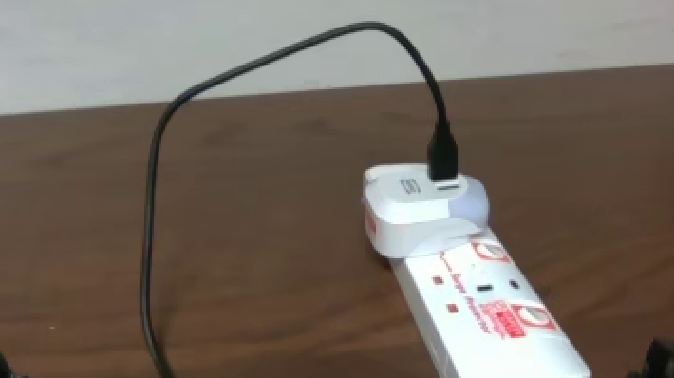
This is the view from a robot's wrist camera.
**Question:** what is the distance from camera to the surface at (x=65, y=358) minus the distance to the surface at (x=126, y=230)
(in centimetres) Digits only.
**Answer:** -9.6

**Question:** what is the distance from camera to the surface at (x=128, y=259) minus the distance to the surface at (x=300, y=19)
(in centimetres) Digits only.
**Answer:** -19.9

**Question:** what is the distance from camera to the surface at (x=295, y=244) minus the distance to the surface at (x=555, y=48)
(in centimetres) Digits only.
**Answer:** -25.6

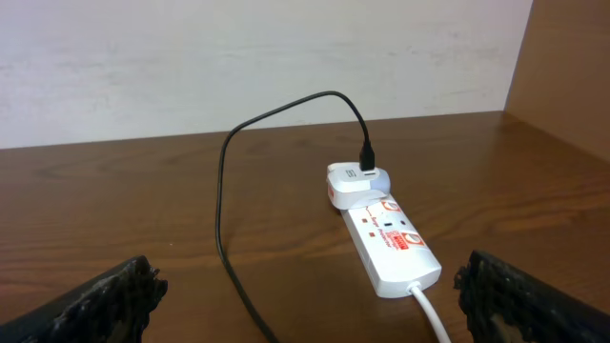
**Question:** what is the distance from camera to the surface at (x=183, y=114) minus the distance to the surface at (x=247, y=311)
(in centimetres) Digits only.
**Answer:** 30.8

